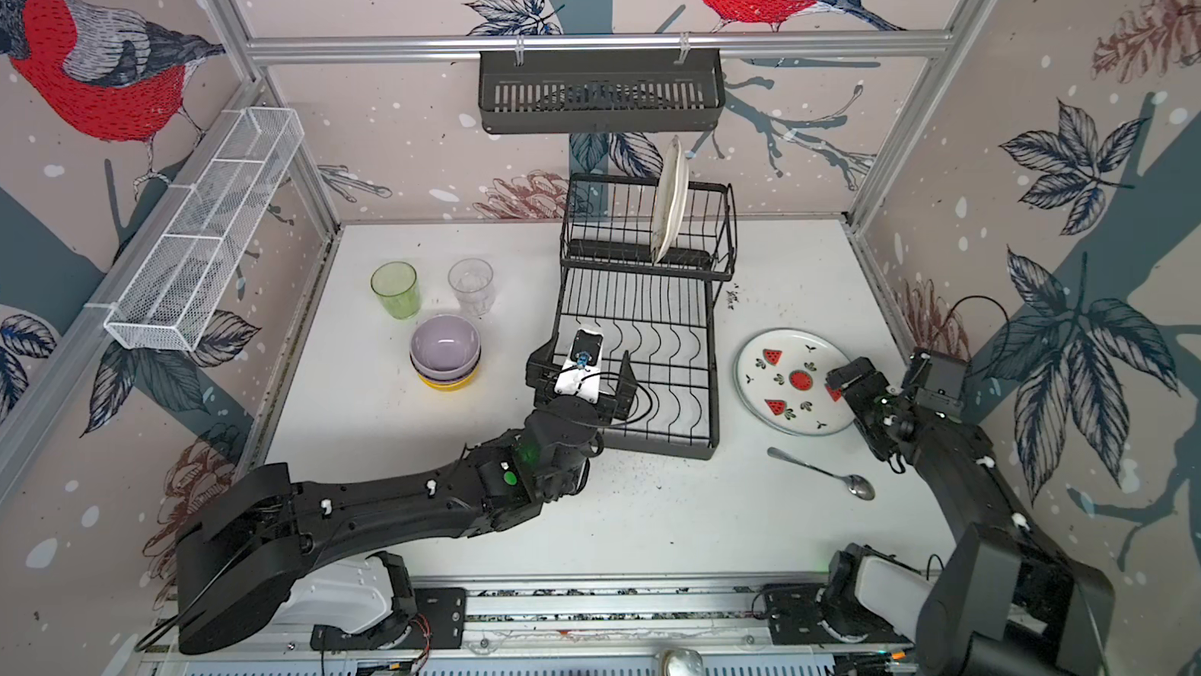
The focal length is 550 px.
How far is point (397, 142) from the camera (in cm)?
111.7
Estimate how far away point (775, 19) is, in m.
0.946
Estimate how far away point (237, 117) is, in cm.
89.7
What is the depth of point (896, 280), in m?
1.131
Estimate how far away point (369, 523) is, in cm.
47.2
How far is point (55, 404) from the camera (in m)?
0.572
